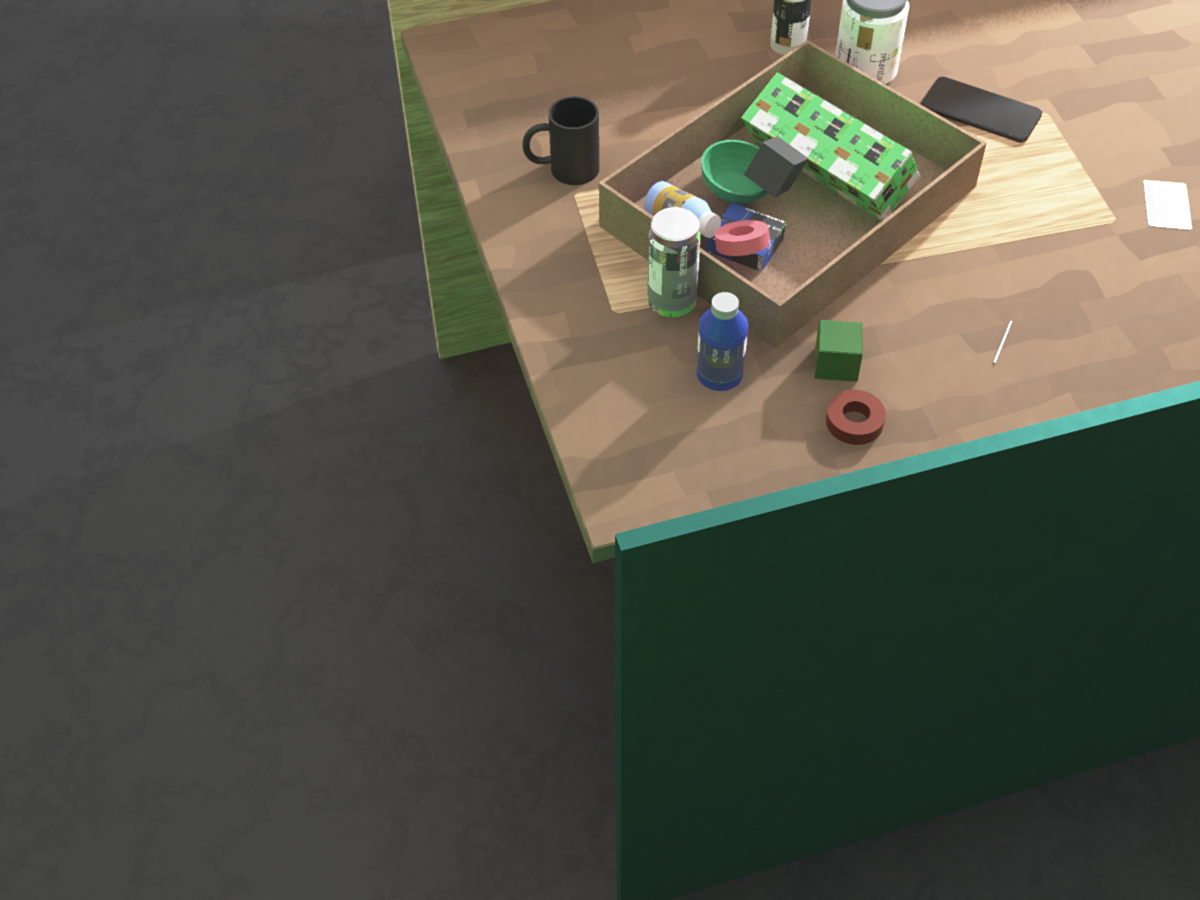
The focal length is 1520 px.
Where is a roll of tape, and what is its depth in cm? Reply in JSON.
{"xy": [855, 429], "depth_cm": 172.8}
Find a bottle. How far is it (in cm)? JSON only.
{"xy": [683, 199], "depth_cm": 190.3}
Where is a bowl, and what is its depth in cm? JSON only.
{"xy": [730, 171], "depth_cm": 198.6}
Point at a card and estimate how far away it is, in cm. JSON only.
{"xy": [1167, 205], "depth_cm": 197.3}
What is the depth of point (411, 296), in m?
2.88
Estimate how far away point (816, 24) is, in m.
2.21
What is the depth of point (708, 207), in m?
1.91
